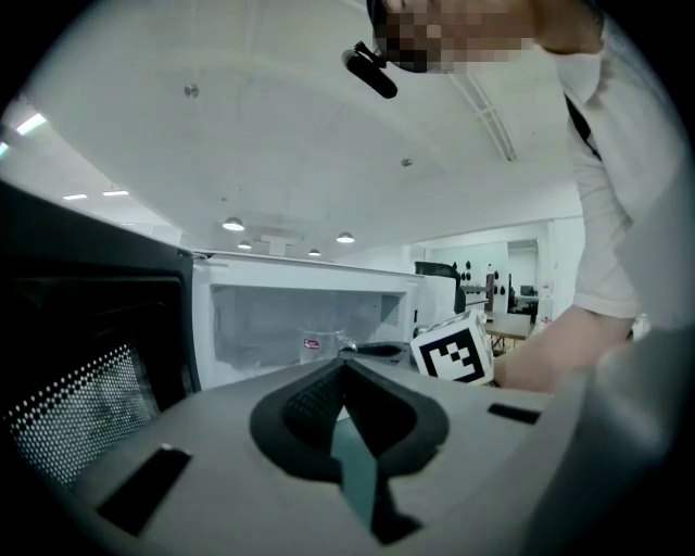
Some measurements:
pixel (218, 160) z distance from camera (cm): 239
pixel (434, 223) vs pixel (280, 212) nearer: pixel (434, 223)
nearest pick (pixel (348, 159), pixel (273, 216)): pixel (348, 159)
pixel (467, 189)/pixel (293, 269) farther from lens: pixel (467, 189)
